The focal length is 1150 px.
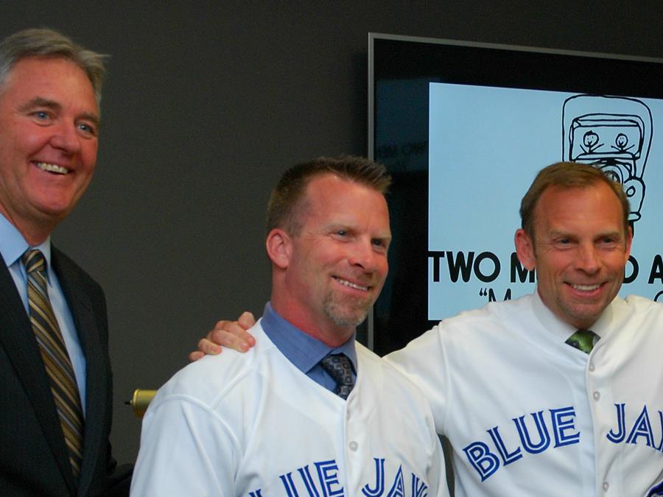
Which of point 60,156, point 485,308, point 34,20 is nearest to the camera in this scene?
point 60,156

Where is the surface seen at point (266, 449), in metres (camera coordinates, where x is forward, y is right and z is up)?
(1.83, -0.10, -0.32)

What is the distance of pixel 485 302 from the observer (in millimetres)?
3608

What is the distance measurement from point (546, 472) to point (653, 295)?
1749mm

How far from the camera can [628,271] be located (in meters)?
3.74

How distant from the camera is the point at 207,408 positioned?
5.93 ft

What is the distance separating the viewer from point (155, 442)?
5.93ft

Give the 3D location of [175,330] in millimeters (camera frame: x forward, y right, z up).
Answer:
(3401, -455, -244)

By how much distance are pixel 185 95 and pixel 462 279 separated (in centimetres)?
101

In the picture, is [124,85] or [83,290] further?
[124,85]

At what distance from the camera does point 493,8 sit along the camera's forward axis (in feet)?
12.2

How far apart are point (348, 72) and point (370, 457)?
189 cm

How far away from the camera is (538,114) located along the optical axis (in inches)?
145

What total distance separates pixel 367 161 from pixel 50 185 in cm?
55

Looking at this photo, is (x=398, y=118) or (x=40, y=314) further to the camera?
(x=398, y=118)

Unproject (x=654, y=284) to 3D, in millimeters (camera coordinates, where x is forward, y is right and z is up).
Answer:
(3788, 1084, -120)

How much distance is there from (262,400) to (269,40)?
1862 mm

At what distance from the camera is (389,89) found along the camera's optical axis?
350 centimetres

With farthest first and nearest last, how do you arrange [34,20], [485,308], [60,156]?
1. [34,20]
2. [485,308]
3. [60,156]

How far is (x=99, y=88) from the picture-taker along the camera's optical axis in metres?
2.10

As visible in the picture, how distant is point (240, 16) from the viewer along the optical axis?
347 centimetres

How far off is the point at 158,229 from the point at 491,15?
1.28 metres

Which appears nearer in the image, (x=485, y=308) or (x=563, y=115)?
(x=485, y=308)
